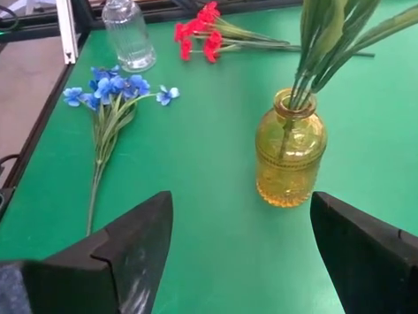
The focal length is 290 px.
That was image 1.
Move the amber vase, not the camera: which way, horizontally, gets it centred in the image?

left

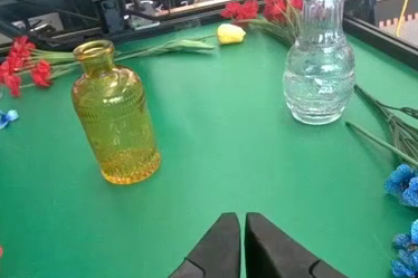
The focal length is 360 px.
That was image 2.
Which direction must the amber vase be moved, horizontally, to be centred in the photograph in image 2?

right

